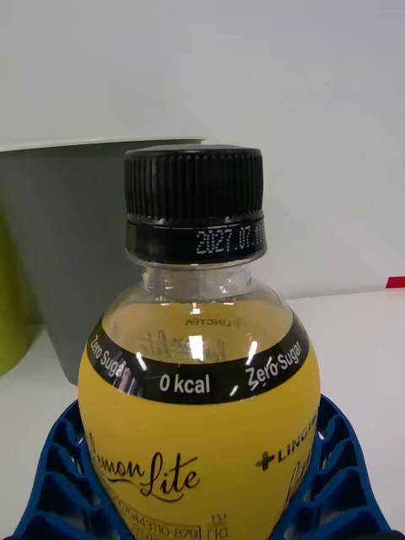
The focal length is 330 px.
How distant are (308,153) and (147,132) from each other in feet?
0.678

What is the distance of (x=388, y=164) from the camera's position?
43.7cm

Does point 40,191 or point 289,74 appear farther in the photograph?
point 289,74

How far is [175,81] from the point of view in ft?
1.274

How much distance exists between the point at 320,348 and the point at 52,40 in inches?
17.94

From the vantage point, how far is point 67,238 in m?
0.254

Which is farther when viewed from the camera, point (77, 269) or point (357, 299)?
point (357, 299)

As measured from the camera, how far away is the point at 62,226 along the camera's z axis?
25.0 cm

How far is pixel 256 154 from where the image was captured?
83 mm

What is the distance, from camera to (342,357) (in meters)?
0.348

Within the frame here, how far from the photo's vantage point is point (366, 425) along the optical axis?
26.0 centimetres

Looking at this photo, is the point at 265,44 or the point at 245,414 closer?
the point at 245,414

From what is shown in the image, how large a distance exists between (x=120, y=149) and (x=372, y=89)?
34.7 cm

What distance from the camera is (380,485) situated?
0.213 metres

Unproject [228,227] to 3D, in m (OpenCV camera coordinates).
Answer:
(0.007, -0.011, 0.079)

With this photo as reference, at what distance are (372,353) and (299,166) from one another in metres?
0.245

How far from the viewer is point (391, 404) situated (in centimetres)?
27.9

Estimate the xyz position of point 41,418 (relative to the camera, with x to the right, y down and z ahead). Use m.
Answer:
(-0.140, 0.130, 0.292)

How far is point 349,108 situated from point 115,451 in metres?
0.461

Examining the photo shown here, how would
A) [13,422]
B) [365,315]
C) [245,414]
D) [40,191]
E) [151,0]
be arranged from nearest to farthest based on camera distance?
[245,414] → [40,191] → [13,422] → [151,0] → [365,315]

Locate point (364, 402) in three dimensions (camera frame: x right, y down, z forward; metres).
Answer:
(0.142, 0.113, 0.284)

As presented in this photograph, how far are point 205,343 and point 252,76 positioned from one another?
40.4 centimetres

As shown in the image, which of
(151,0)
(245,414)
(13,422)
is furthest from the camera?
(151,0)
